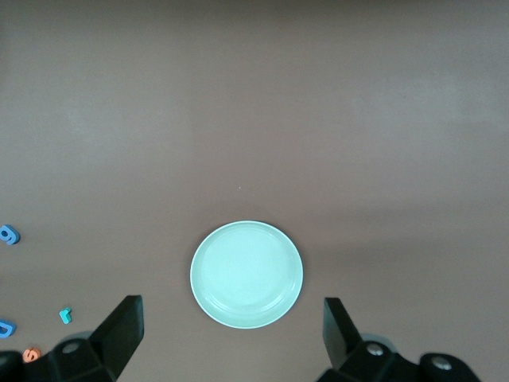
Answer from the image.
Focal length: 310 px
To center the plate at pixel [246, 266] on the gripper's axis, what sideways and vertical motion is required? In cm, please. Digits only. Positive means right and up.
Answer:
(-0.3, -12.0)
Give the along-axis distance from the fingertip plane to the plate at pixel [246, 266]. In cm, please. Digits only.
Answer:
38.5
